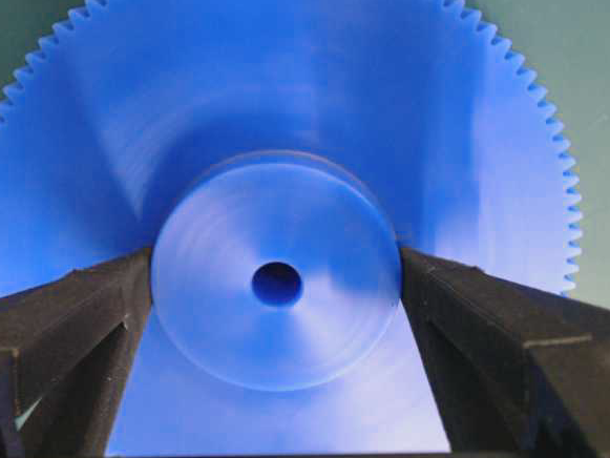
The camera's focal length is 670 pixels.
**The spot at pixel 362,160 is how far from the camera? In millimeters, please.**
171 millimeters from the camera.

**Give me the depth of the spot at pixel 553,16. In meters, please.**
The camera is 0.171 meters from the spot at pixel 553,16.

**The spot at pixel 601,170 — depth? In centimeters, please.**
Somewhere near 18.7 centimeters.

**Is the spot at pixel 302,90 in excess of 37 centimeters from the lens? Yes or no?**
no

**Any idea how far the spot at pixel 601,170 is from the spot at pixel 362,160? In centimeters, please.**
That's roughly 7.0 centimeters.

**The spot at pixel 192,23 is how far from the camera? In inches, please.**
Approximately 6.2 inches.

